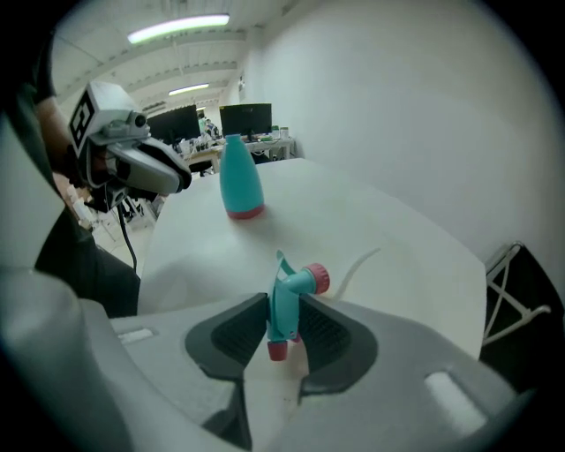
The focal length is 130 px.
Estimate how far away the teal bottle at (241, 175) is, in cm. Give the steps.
Real size ~ 6.9 cm
Edge pixels: (219, 180), (258, 173)
Apparent size = sqrt((258 - 219)**2 + (180 - 173)**2) = 40 px
Depth = focal length * real size / apparent size = 130 * 6.9 / 40 = 22.4 cm
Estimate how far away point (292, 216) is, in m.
0.261
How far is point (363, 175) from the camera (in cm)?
104.9
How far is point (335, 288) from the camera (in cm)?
15.0
